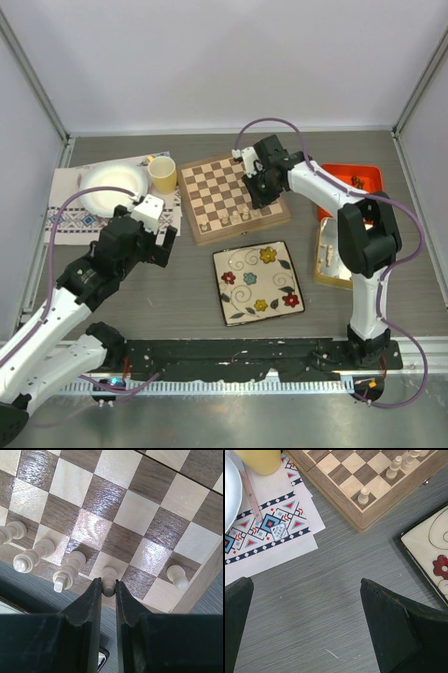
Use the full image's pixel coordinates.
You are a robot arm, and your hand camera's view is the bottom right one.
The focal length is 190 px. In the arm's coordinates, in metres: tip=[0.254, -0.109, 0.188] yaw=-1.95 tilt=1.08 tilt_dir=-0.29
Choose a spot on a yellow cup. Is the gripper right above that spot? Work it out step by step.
Yellow cup: pixel (255, 456)
Spot straight below the gripper: (323, 590)
Offset right in the picture ≈ -0.102 m
Offset up in the picture ≈ 0.213 m
Picture right, in the arm's axes = (cos(yaw), sin(yaw)) = (cos(-1.95), sin(-1.95)) = (-0.370, -0.929)
Picture up, in the arm's axes = (-sin(yaw), cos(yaw)) = (0.929, -0.370)
Move = offset right × picture right + offset up × picture up = -0.102 × (-0.370, -0.929) + 0.213 × (0.929, -0.370) = (0.236, 0.016) m
Goal = tip + move = (0.254, -0.109) + (0.236, 0.016) = (0.490, -0.093) m
Length of the move = √(0.236² + 0.016²) = 0.237 m
Lined up (within 0.02 m)? 0.237 ≥ 0.02, so no
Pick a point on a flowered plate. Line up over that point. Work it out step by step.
Flowered plate: pixel (429, 544)
Spot straight below the gripper: (323, 590)
Offset right in the picture ≈ 0.168 m
Offset up in the picture ≈ 0.070 m
Picture right, in the arm's axes = (cos(yaw), sin(yaw)) = (cos(-1.95), sin(-1.95)) = (-0.370, -0.929)
Picture up, in the arm's axes = (-sin(yaw), cos(yaw)) = (0.929, -0.370)
Move = offset right × picture right + offset up × picture up = 0.168 × (-0.370, -0.929) + 0.070 × (0.929, -0.370) = (0.003, -0.182) m
Goal = tip + move = (0.254, -0.109) + (0.003, -0.182) = (0.257, -0.291) m
Length of the move = √(0.003² + (-0.182)²) = 0.182 m
Already lined up (within 0.02 m)? 0.182 ≥ 0.02, so no
